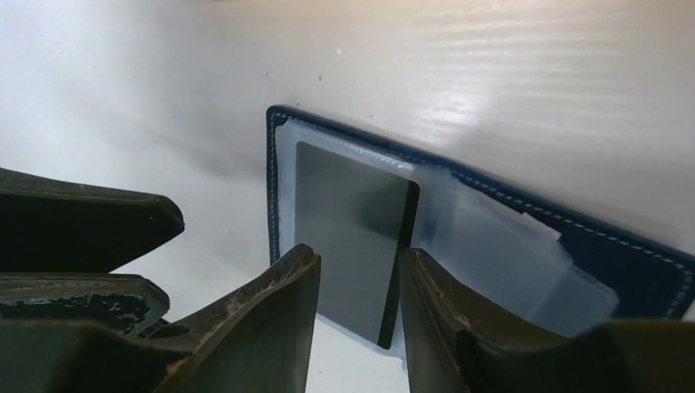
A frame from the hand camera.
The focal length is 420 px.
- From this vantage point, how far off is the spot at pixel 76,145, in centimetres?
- Looks like 32.0 cm.
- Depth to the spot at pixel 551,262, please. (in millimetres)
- Maybe 139 mm.
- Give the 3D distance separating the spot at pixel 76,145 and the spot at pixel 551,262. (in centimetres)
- 33.0 cm or so.
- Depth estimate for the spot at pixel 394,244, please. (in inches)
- 6.5 in, roughly.
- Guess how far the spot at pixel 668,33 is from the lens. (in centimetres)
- Its depth is about 10.0 cm.
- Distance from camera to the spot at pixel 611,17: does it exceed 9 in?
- nope
